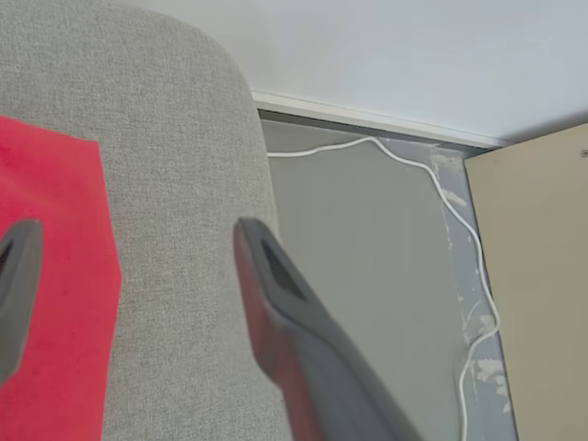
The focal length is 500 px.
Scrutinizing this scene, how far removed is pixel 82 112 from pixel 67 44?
0.05 m

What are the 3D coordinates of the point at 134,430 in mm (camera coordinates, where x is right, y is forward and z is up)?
(-84, 262, -113)

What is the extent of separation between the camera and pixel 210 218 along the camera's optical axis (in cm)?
32.5

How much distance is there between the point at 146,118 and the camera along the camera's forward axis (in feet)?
1.02

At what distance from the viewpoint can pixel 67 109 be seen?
0.27 m

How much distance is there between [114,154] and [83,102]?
3.8 cm

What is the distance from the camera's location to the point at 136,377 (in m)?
0.27

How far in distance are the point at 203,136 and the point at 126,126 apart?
6.1 centimetres

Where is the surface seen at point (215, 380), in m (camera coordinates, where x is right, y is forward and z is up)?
(-0.047, 0.304, -0.096)

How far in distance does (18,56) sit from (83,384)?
0.19 m

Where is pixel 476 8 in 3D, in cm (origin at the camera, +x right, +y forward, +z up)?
(17.6, 54.1, 21.0)

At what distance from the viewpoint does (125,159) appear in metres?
0.29

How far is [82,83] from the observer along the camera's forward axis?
0.925 ft

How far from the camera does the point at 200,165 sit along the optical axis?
33.1cm

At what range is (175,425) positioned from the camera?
11.02 inches

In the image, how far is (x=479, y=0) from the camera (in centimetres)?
52.6
